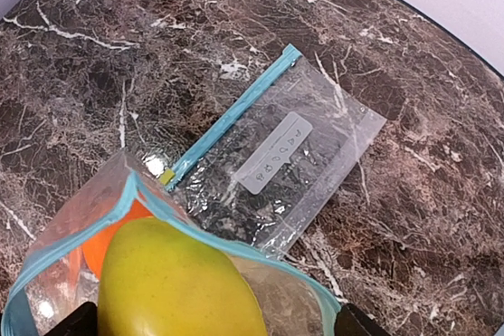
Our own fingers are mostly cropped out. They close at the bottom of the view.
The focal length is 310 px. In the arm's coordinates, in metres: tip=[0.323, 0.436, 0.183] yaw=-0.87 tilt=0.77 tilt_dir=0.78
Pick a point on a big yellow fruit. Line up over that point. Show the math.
Big yellow fruit: at (176, 311)
Going straight down, the gripper lands at: (219, 323)
Error right in the picture ≈ -0.010 m
Error up in the picture ≈ 0.007 m
Picture right, in the arm's axes = (cos(yaw), sin(yaw)) = (cos(-0.87), sin(-0.87)) = (0.645, -0.764)
Picture up, in the arm's axes = (-sin(yaw), cos(yaw)) = (0.764, 0.645)
Move = error right * picture right + error up * picture up = -0.010 * (0.645, -0.764) + 0.007 * (0.764, 0.645) = (-0.001, 0.012) m
Goal = tip + move = (0.323, 0.436) + (-0.001, 0.012) = (0.322, 0.448) m
Distance to move = sqrt((-0.001)^2 + 0.012^2) = 0.012 m
Lined up already (within 0.02 m)? 0.012 < 0.02, so yes
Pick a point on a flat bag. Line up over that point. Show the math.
Flat bag: at (299, 161)
Going straight down, the gripper lands at: (219, 323)
Error right in the picture ≈ 0.062 m
Error up in the picture ≈ 0.111 m
Picture right, in the arm's axes = (cos(yaw), sin(yaw)) = (cos(-0.87), sin(-0.87)) = (0.645, -0.764)
Picture up, in the arm's axes = (-sin(yaw), cos(yaw)) = (0.764, 0.645)
Move = error right * picture right + error up * picture up = 0.062 * (0.645, -0.764) + 0.111 * (0.764, 0.645) = (0.125, 0.024) m
Goal = tip + move = (0.323, 0.436) + (0.125, 0.024) = (0.448, 0.460) m
Distance to move = sqrt(0.125^2 + 0.024^2) = 0.127 m
Lined up already (within 0.02 m)? 0.127 >= 0.02, so no
